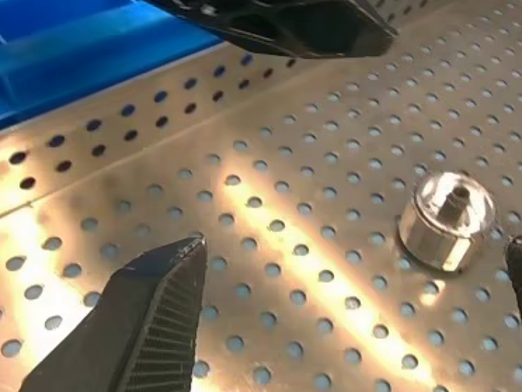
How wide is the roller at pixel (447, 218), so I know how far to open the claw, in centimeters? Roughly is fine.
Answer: 3
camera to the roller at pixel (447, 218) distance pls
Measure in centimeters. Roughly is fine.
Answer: 22
